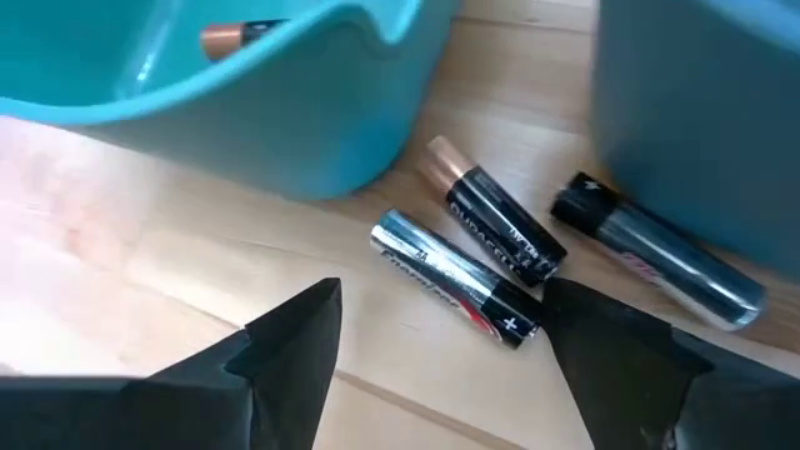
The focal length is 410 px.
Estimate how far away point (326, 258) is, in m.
0.111
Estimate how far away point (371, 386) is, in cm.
10.1
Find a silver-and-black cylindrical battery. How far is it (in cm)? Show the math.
Position in the image: (718, 293)
Edges: (642, 278), (673, 231)
Apparent span = √((673 − 642)² + (278 − 231)²) = 56 px
Real span ≈ 1.2 cm
Distance from the camera = focal length × real span / apparent span = 410 × 1.2 / 56 = 8.8 cm
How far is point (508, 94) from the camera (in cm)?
10.8
